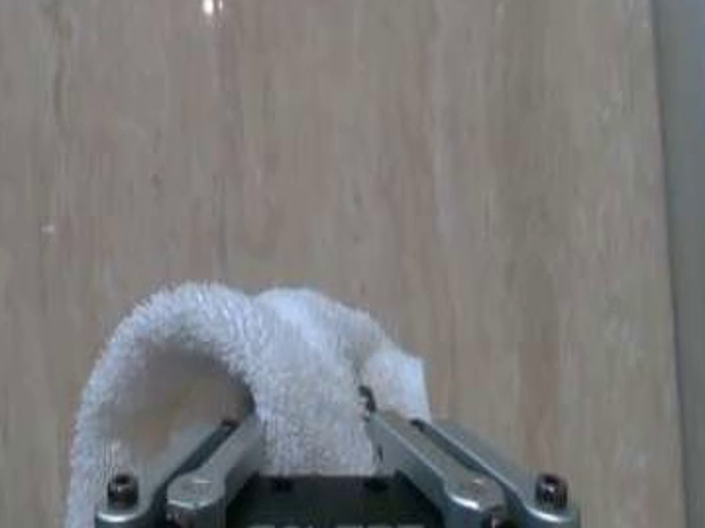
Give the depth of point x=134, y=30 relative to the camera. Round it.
34 centimeters from the camera.
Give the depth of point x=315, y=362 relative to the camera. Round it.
17 centimeters from the camera.
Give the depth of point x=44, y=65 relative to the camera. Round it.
34 centimeters from the camera.
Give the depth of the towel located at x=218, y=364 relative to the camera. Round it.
17 centimeters from the camera.
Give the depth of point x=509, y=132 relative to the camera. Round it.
37 centimeters from the camera.
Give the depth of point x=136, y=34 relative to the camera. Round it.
34 centimeters from the camera.
